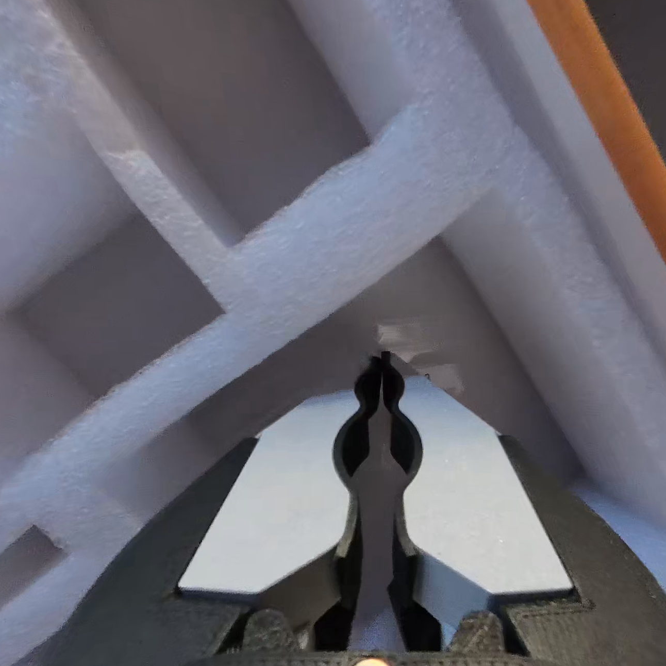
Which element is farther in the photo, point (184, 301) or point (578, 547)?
point (184, 301)

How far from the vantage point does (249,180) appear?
0.160 meters

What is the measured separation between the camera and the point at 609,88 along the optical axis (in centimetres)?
8.4

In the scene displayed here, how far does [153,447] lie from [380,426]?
0.263 feet

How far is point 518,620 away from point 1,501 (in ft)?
0.401

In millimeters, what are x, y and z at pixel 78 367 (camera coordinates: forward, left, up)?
(166, 92, -15)

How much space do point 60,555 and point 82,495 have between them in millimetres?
22

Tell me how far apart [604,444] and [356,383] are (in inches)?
3.39

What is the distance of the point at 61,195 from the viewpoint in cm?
11.8

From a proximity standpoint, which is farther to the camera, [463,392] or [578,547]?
[463,392]

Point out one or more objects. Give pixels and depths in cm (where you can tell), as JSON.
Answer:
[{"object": "small clear bag", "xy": [411, 346]}, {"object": "white foam insert", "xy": [371, 245], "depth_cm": 10.1}]

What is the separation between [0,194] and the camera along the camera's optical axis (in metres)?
0.107

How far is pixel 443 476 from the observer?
7.9 centimetres

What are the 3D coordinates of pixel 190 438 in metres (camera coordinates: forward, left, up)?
(0.158, 0.052, -0.041)

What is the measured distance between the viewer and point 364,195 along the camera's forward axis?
0.099m

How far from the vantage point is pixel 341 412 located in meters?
0.103

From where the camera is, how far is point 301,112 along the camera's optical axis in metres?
0.158
